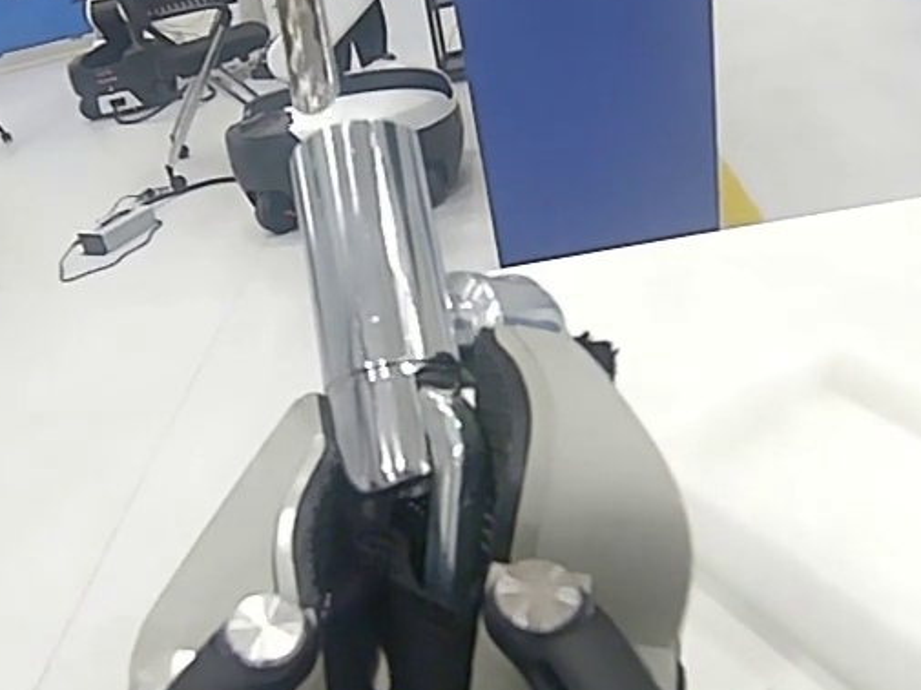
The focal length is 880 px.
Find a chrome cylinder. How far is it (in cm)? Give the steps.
Position in the image: (378, 282)
Edges: (316, 312), (446, 292)
Size in pixels = √((446 - 316)² + (312 - 292)²) = 132 px
Physical size ≈ 1.7 cm
Distance from the camera = focal length · physical size / size in pixels = 880 · 1.7 / 132 = 11.3 cm
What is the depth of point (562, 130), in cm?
157.1
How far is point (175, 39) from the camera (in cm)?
444.6
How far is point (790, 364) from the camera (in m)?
0.489
